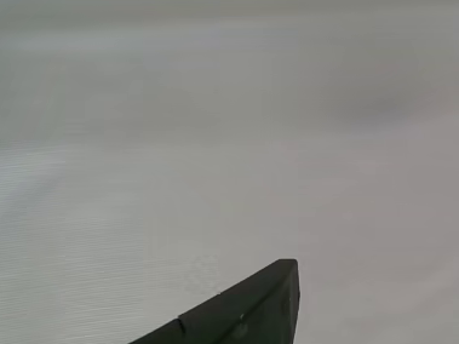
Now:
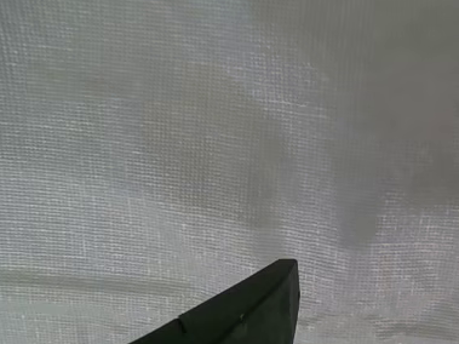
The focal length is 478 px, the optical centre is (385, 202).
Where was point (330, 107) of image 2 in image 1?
out of view
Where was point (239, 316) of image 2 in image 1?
on the gripper
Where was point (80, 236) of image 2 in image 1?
out of view
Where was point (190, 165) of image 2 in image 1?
out of view
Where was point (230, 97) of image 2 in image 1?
out of view
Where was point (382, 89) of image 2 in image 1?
out of view
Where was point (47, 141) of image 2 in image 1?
out of view
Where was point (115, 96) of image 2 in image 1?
out of view
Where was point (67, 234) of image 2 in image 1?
out of view
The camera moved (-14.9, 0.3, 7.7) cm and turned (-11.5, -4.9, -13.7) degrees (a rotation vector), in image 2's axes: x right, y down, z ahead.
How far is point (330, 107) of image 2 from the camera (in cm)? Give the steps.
In image 1: out of view, so can't triangulate
Depth: about 11.5 cm
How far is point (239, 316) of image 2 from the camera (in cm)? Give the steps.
In image 1: it moves with the camera, so can't triangulate
Depth: about 7.4 cm
